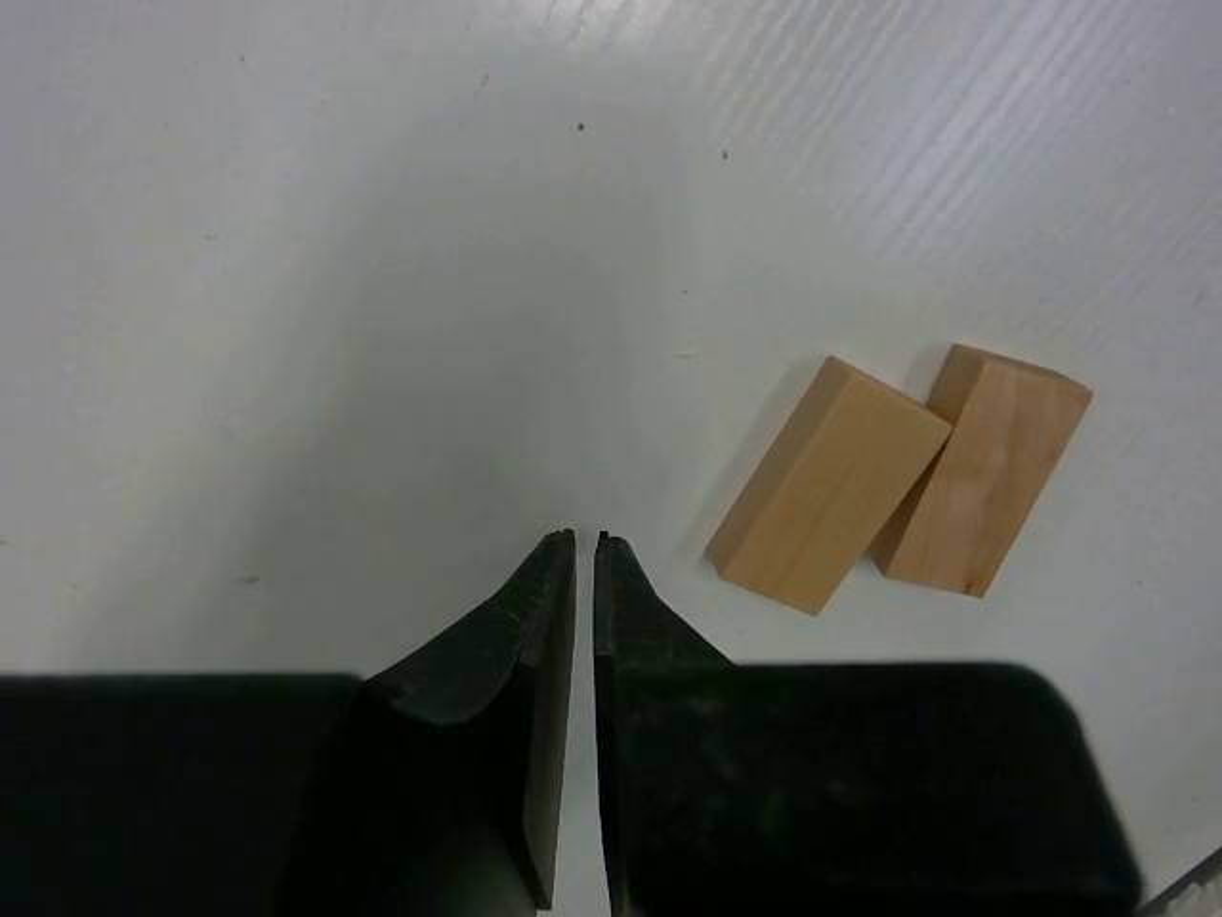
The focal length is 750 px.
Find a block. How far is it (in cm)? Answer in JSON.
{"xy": [854, 447], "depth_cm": 14.7}
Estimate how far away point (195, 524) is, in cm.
15.4
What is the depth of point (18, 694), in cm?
3.3
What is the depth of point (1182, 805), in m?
0.218
